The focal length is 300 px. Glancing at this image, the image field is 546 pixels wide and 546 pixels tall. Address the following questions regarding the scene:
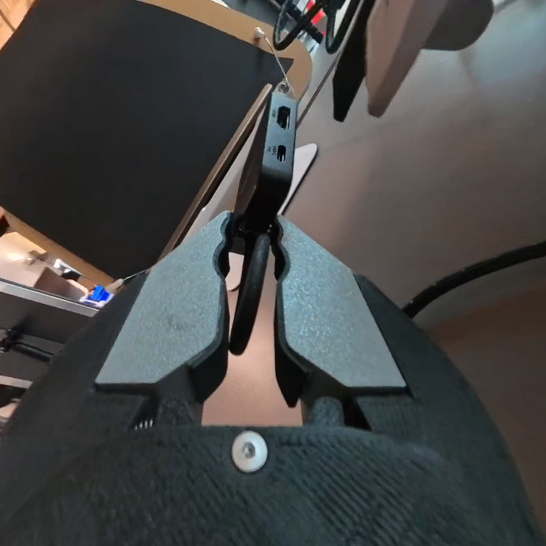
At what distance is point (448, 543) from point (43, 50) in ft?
1.845

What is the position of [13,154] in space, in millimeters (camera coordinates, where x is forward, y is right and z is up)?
(315, -305, 141)

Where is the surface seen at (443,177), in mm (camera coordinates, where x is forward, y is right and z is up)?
(200, 112, 65)

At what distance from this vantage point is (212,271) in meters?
0.093

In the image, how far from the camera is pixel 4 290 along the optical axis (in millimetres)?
605

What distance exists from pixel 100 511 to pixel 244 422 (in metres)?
0.217

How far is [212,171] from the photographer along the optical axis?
11.30 inches

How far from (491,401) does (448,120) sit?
0.629 feet

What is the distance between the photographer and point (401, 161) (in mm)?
239

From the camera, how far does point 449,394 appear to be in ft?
0.222

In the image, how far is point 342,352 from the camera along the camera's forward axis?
0.243 feet

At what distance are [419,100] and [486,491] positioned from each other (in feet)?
0.958

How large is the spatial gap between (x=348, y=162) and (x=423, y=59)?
11.8 cm

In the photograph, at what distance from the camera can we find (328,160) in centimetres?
34.1

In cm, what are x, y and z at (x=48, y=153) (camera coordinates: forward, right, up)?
(30.6, -25.3, 13.6)

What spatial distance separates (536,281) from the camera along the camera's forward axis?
0.137 meters

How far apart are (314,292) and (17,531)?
73mm

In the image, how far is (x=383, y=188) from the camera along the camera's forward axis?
0.242 metres
